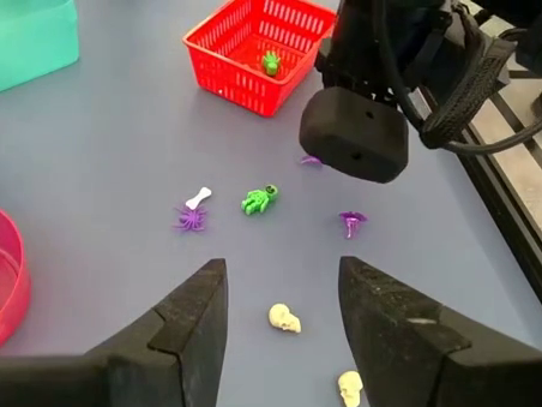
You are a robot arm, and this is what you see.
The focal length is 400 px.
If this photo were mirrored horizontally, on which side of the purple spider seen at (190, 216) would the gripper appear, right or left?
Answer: left
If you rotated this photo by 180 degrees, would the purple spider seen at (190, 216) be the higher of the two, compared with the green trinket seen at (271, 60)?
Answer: yes
